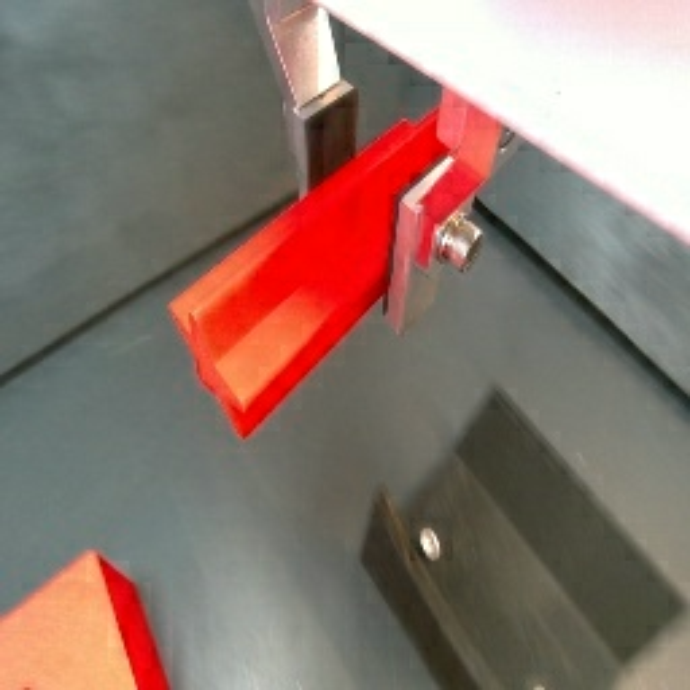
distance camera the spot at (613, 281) 0.308m.
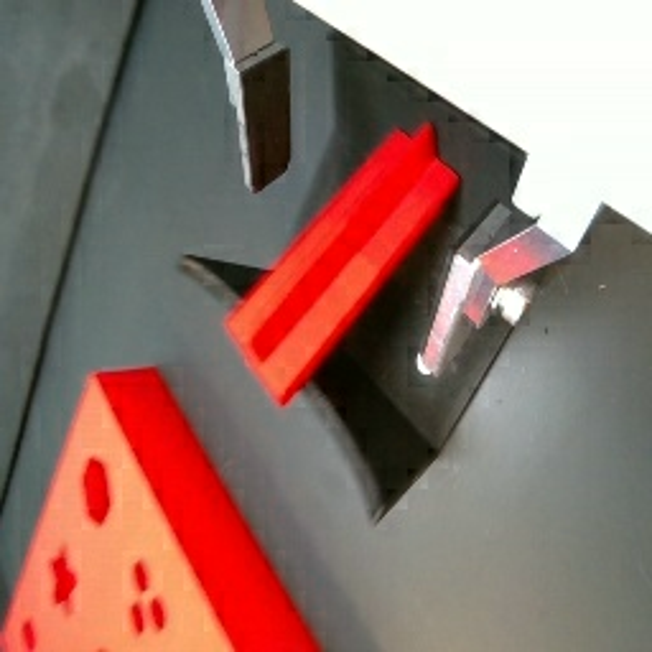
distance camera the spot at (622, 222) 0.158m.
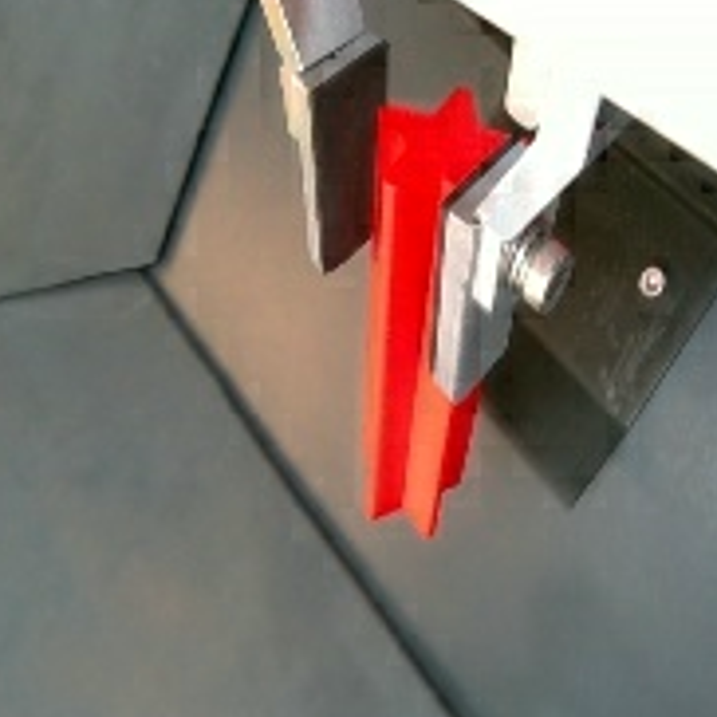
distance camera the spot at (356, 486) 0.361m.
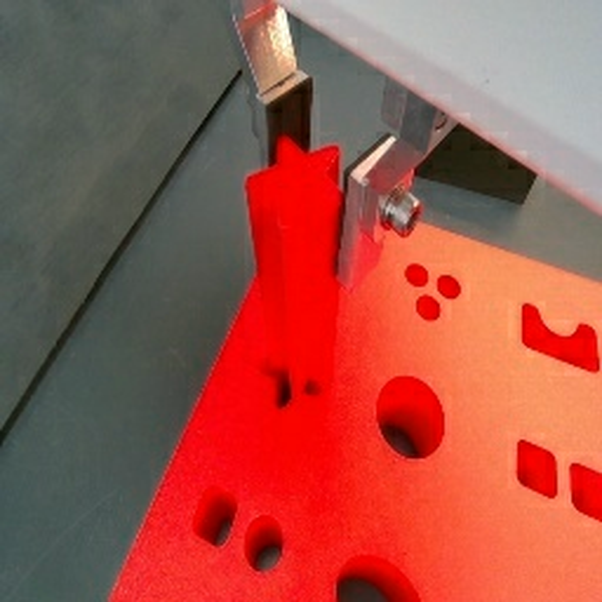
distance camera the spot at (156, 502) 0.175m.
